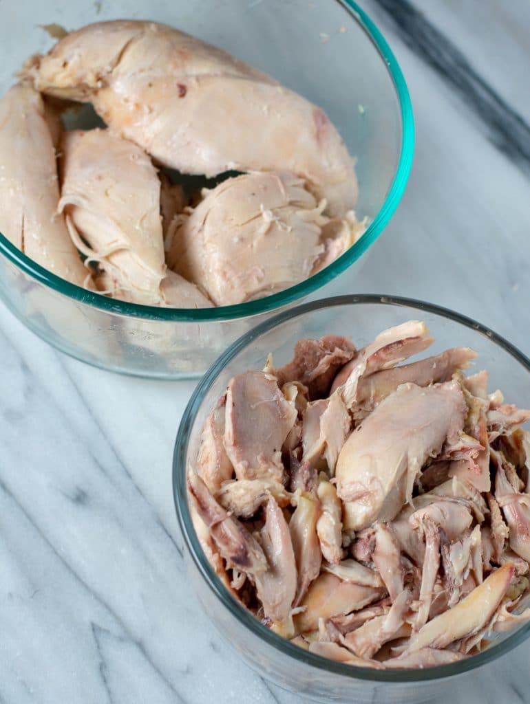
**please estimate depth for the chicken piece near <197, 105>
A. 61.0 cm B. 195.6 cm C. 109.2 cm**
A

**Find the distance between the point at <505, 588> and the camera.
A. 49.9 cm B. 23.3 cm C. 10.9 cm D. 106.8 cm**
A

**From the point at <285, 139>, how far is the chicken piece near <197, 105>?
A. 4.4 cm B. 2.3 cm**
A

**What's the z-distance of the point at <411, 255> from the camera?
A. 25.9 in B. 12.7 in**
A

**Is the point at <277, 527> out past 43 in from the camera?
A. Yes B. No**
B

